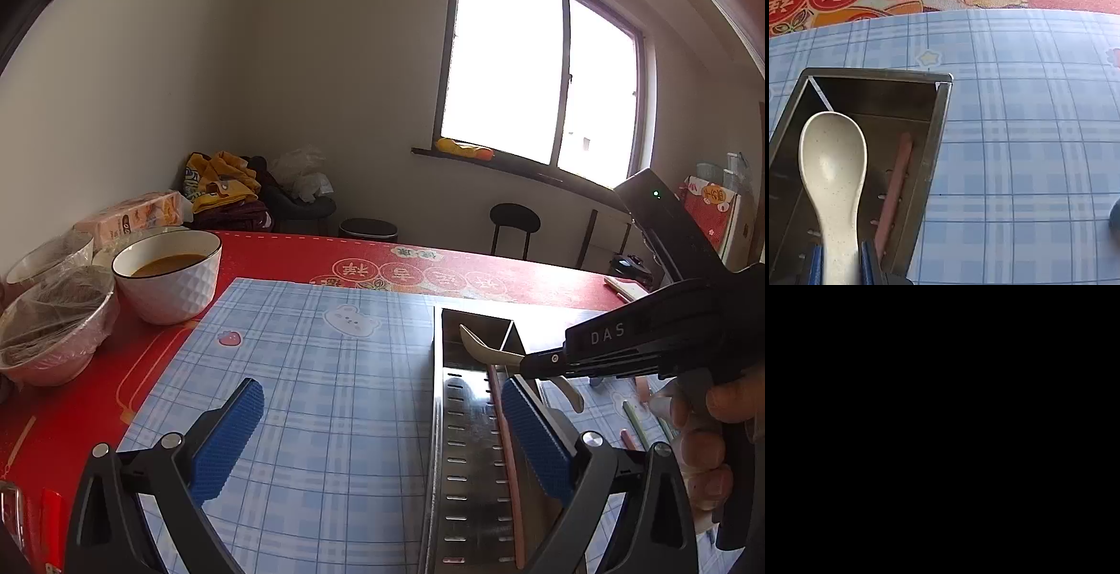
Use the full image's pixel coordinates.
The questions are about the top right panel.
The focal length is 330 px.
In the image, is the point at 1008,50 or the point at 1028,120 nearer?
the point at 1028,120

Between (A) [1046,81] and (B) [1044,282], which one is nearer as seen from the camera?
(B) [1044,282]

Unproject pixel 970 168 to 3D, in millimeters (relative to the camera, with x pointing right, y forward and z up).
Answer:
(16, 197, -15)

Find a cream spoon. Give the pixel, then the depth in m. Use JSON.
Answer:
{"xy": [836, 194], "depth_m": 0.131}

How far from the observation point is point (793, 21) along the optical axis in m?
0.291

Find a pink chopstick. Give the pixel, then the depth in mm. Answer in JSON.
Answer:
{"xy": [893, 188], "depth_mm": 190}

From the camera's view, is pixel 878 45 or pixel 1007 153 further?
pixel 878 45

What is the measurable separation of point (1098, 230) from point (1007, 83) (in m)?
0.113

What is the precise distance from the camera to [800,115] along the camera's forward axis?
186mm

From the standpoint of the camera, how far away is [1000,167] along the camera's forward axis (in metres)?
0.197

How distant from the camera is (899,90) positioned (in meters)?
0.192

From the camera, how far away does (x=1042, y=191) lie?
0.614 ft

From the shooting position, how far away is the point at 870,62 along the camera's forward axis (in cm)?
24.7

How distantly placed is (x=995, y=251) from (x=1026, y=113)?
3.59 inches

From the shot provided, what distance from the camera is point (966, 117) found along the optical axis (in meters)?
0.215

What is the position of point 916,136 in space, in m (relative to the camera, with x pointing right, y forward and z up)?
(-0.018, 0.207, 0.004)

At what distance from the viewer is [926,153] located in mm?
158

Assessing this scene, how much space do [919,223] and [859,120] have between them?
104 millimetres

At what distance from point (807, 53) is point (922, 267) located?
0.668 ft
